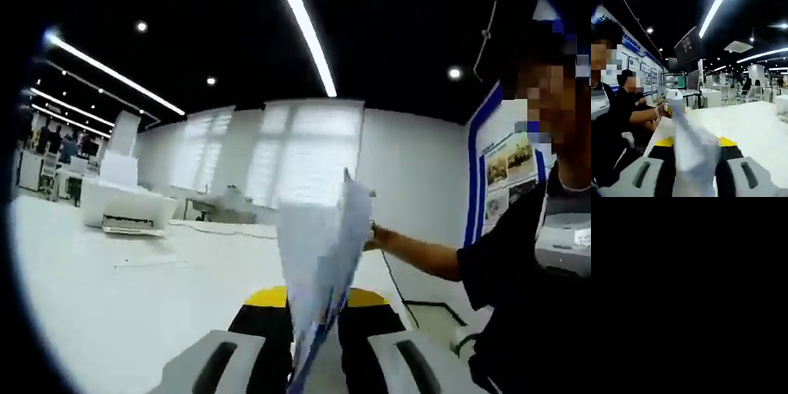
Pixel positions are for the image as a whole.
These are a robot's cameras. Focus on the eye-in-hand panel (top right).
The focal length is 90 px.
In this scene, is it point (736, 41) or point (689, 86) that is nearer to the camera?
point (689, 86)

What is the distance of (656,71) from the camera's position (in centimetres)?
418.5

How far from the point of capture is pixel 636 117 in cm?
49.6

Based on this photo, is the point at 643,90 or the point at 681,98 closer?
the point at 681,98

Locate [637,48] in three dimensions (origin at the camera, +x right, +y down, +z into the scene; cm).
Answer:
(-160.5, -150.9, 192.3)

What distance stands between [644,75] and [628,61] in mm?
1061

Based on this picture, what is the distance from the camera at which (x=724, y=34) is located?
7.380 ft

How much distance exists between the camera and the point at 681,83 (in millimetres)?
1789

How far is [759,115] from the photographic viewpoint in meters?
0.472

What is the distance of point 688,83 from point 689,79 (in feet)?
0.189

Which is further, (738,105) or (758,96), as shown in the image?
(758,96)

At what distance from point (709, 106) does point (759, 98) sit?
1860 millimetres

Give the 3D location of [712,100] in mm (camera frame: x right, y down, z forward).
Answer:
(581, 57, 2157)

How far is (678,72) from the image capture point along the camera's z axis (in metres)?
1.802

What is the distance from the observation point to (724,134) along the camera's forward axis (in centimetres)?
35.4

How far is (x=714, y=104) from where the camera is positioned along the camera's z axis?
2171 millimetres

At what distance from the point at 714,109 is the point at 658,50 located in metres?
4.140
